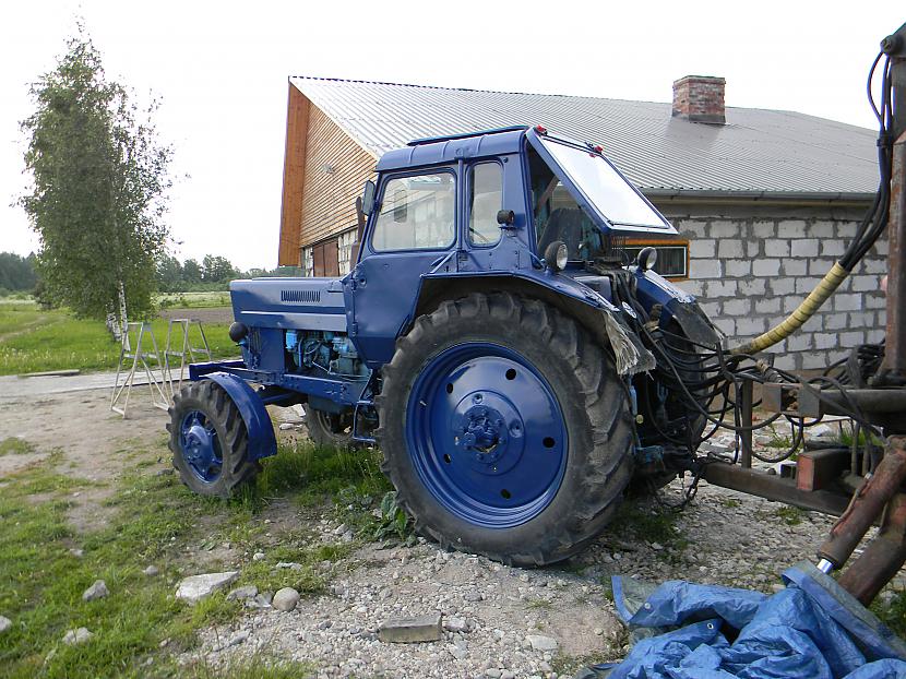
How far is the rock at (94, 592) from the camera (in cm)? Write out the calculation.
Edge pixels: (82, 598), (107, 587)
Real size ~ 15.2 cm
Apparent size = sqrt((107 - 82)**2 + (598 - 587)**2) = 27 px
Focal length ~ 690 px
Depth = focal length * real size / apparent size = 690 * 15.2 / 27 = 388.4 cm
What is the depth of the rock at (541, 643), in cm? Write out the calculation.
Edge pixels: (527, 641), (557, 645)
Real size ~ 14.3 cm
Apparent size = sqrt((557 - 527)**2 + (645 - 641)**2) = 30 px
Depth = focal length * real size / apparent size = 690 * 14.3 / 30 = 328.9 cm
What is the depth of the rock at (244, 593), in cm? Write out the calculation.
Edge pixels: (227, 595), (258, 591)
Real size ~ 16.8 cm
Apparent size = sqrt((258 - 227)**2 + (595 - 591)**2) = 31 px
Depth = focal length * real size / apparent size = 690 * 16.8 / 31 = 373.9 cm
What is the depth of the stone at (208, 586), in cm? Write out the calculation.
Edge pixels: (175, 592), (238, 576)
Real size ~ 36.8 cm
Apparent size = sqrt((238 - 175)**2 + (592 - 576)**2) = 65 px
Depth = focal length * real size / apparent size = 690 * 36.8 / 65 = 390.6 cm
